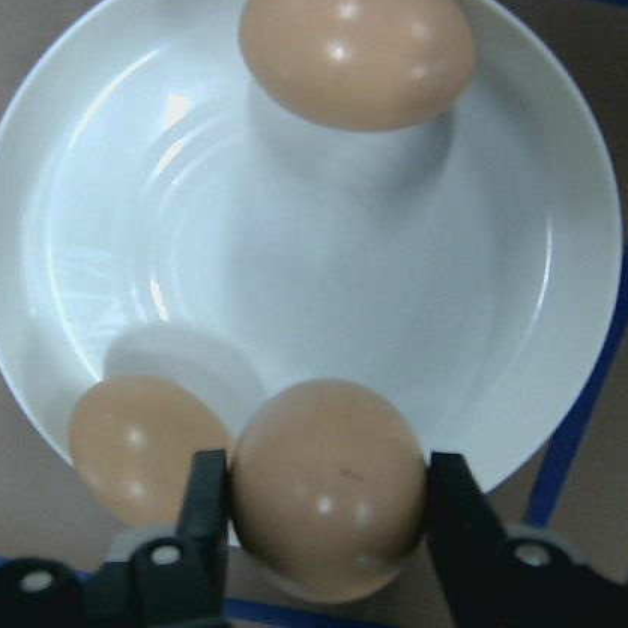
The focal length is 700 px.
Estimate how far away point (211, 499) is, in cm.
12.9
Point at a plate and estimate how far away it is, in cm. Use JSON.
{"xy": [200, 238], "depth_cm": 21.2}
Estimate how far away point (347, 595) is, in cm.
13.6
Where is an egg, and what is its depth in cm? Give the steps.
Location: (356, 41)
Opposite edges: (239, 42), (474, 42)
Size in pixels = 474 - 239 = 235 px
Actual size: about 5.7 cm
Distance = focal length * actual size / size in pixels = 700 * 5.7 / 235 = 17.0 cm
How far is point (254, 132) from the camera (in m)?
0.201
